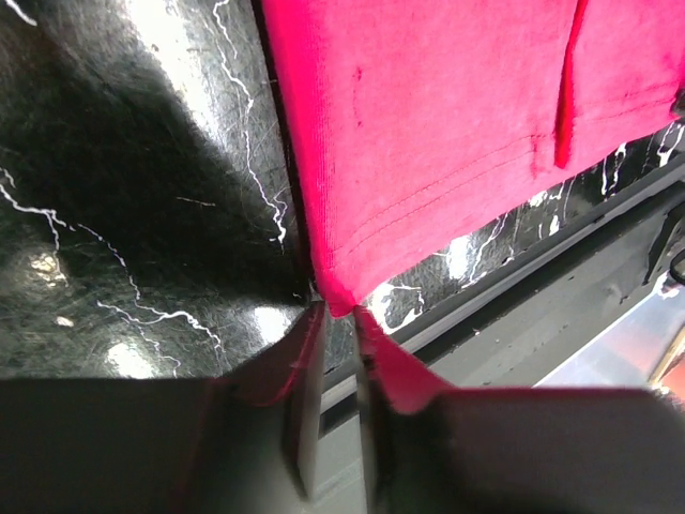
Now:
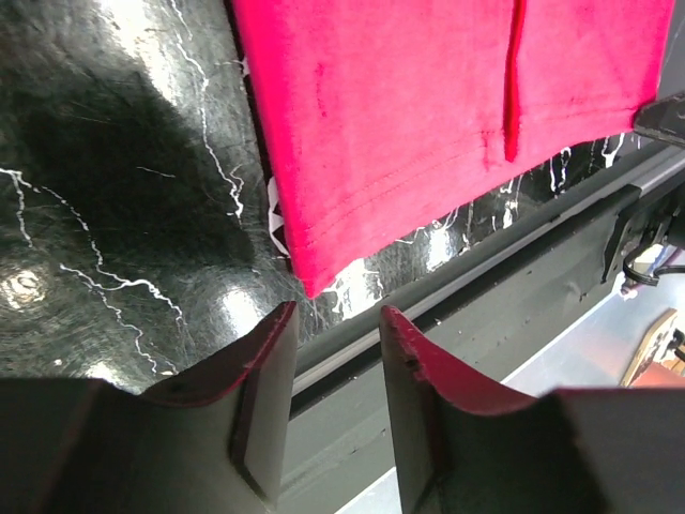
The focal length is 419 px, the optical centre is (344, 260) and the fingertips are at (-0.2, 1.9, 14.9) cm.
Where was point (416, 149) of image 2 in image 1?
[460, 157]
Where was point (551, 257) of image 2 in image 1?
[594, 261]
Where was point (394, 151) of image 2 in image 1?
[435, 160]
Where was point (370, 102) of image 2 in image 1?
[412, 107]
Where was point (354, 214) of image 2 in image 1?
[388, 230]
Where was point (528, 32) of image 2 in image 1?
[588, 22]
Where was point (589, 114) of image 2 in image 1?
[640, 109]
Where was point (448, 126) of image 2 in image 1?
[496, 131]
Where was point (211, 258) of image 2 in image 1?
[250, 285]
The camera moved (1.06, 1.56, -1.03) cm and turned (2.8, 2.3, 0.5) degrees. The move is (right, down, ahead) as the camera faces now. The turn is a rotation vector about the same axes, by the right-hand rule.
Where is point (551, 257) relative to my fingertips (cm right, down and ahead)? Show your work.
Same point in image 1: (594, 261)
Lens distortion: small
Without the rotation = (594, 261) rotated by (-2.8, -2.3, -0.5) degrees = (572, 279)
Disparity in y = 279 − 257 = 22 px
Pixels from centre = 279 − 260 = 19 px
Depth = (focal length × move down − pixels from centre × move ahead) ÷ disparity = (419 × 1.56 − 19 × (-1.03)) ÷ 22 = (653.64 − (-19.57)) ÷ 22 = 673.21 ÷ 22 = 30.6 cm
Right of the camera ≈ 15.3 cm
Down from the camera ≈ -0.2 cm
Offset = (right, down, depth) − fingertips = (15.3, -0.2, 30.6) − (-0.2, 1.9, 14.9) = (15.5, -2.1, 15.7) cm
Is that point where the fingertips would close? no
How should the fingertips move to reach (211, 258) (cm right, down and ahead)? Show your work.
Same point in image 1: (250, 285)
Lens distortion: small
Without the rotation = (250, 285) rotated by (-2.8, -2.3, -0.5) degrees = (232, 307)
Disparity in y = 307 − 258 = 49 px
Pixels from centre = 307 − 260 = 47 px
Depth = (focal length × move down − pixels from centre × move ahead) ÷ disparity = (419 × 1.56 − 47 × (-1.03)) ÷ 49 = (653.64 − (-48.41)) ÷ 49 = 702.05 ÷ 49 = 14.3 cm
Right of the camera = (x − centre x) × depth ÷ focal length = (211 − 344) × 14.3 ÷ 419 = -4.5 cm
Down from the camera = (y − centre y) × depth ÷ focal length = (258 − 260) × 14.3 ÷ 419 = -0.1 cm
Offset = (right, down, depth) − fingertips = (-4.5, -0.1, 14.3) − (-0.2, 1.9, 14.9) = (-4.3, -2.0, -0.6) cm
Is that point where the fingertips would close? maybe
